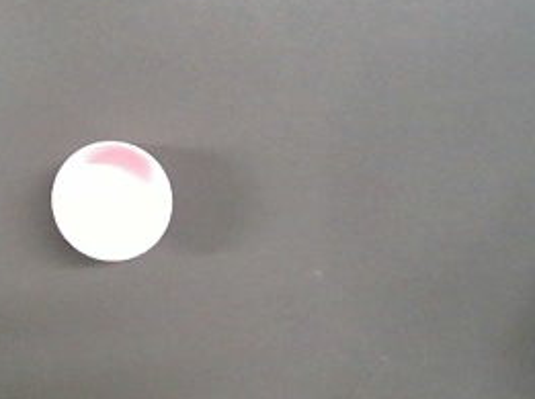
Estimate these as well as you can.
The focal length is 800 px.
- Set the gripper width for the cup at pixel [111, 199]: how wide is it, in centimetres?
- 8.7 centimetres
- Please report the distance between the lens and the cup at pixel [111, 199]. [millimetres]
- 579 millimetres
